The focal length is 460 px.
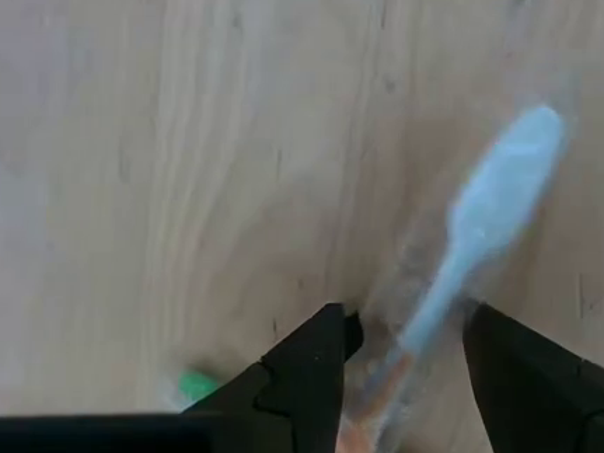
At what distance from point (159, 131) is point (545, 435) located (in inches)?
3.92

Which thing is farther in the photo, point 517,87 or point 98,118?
point 98,118

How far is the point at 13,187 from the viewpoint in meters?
0.121

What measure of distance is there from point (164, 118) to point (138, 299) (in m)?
0.045

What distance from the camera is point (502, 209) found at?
0.094 meters

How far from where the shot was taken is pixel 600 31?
3.42 inches

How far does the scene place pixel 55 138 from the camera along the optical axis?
0.116 metres

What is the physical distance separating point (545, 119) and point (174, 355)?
0.105 m

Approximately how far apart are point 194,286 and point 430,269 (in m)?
0.058

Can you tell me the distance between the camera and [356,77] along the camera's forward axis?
0.325 ft

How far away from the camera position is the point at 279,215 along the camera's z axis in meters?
0.108

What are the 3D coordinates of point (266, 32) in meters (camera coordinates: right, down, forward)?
(-0.007, -0.042, 0.101)

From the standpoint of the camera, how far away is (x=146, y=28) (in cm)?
10.7

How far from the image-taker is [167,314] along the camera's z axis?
0.119 m

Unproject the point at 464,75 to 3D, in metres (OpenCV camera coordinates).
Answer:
(0.035, -0.032, 0.094)

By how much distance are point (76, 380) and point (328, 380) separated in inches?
3.20

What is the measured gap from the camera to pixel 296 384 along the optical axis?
0.220 feet

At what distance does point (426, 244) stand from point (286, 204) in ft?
0.110

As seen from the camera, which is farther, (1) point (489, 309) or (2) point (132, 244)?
(2) point (132, 244)

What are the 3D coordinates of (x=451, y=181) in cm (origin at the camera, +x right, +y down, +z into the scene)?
(3.3, -1.0, 9.8)
